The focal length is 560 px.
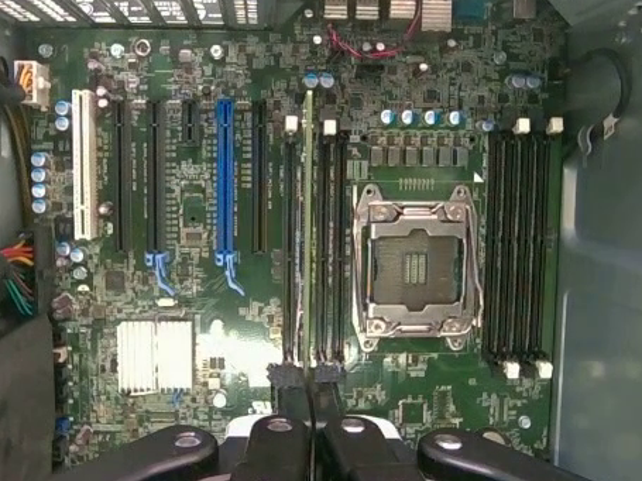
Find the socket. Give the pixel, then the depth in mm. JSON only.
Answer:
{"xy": [416, 267], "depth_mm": 349}

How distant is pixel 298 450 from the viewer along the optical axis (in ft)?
0.329

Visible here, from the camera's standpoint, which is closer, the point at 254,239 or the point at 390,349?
the point at 254,239

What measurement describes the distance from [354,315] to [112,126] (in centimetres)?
18.6

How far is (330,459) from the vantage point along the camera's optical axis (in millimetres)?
104

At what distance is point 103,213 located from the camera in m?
0.319

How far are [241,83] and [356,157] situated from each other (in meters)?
0.082

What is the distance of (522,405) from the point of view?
1.221 ft

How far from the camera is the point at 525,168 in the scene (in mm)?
348

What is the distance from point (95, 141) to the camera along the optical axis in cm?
32.0

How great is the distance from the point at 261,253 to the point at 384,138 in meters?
0.102

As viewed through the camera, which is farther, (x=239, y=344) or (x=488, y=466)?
(x=239, y=344)

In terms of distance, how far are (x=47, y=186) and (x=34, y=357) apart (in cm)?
9.9

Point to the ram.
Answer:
(309, 219)

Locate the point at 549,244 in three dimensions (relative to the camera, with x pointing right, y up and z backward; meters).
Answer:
(0.143, -0.002, -0.358)

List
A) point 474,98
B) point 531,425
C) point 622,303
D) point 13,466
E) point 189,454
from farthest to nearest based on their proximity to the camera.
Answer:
point 531,425 → point 474,98 → point 622,303 → point 13,466 → point 189,454

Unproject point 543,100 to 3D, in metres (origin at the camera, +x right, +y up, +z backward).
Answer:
(0.137, 0.087, -0.348)

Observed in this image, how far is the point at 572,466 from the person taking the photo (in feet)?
1.162

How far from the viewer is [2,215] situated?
29.8 centimetres
